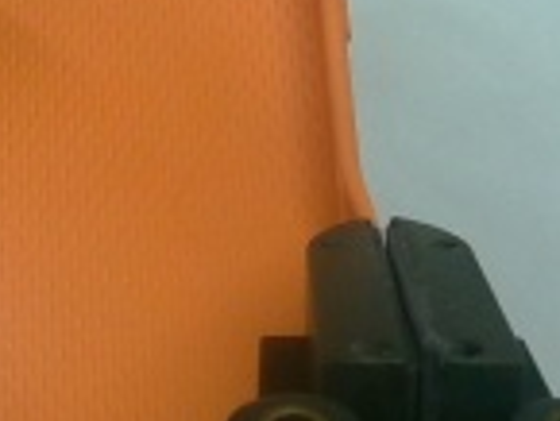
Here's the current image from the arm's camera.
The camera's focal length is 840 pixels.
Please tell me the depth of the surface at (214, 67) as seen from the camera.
11.0 cm
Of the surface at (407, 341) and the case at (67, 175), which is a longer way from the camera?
the case at (67, 175)
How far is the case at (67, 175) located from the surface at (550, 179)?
19.8 cm
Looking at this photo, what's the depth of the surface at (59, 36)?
11.5 cm
